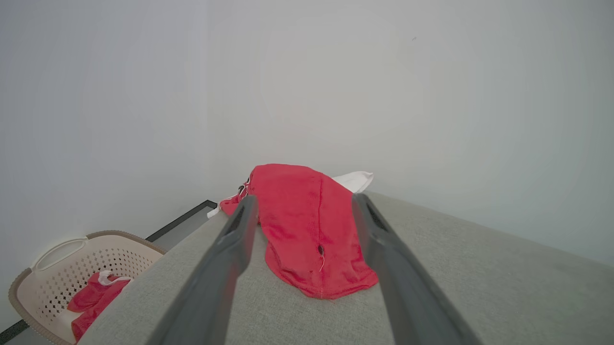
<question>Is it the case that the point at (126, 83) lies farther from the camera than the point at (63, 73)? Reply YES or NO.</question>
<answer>YES.</answer>
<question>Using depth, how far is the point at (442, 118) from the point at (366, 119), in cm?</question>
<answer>18.4 cm.</answer>
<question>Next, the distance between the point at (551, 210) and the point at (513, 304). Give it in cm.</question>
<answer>46.6 cm.</answer>
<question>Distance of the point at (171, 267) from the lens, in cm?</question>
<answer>29.0 cm.</answer>
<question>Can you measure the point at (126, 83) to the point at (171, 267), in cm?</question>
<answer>52.4 cm.</answer>
